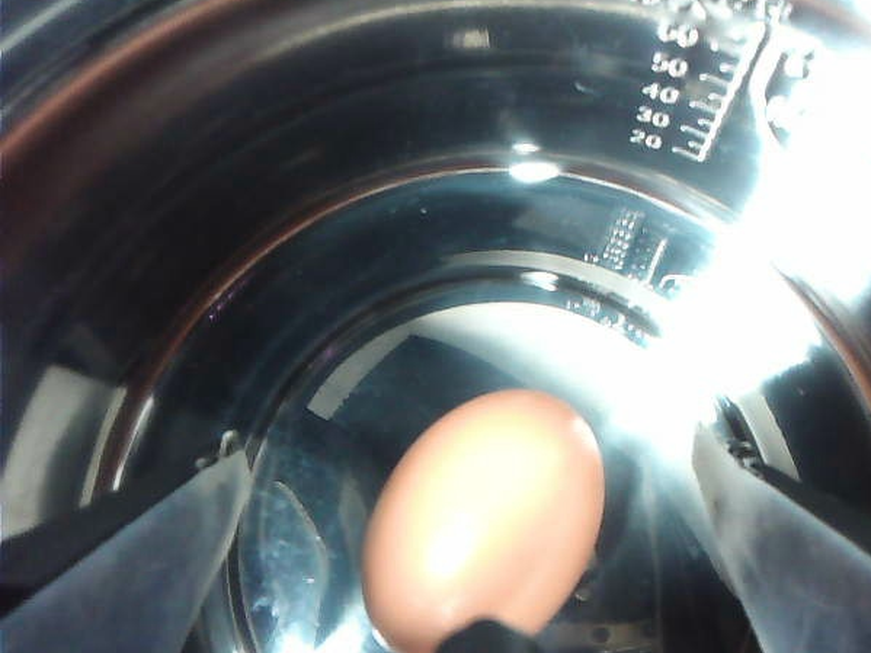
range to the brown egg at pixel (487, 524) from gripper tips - 23 millimetres
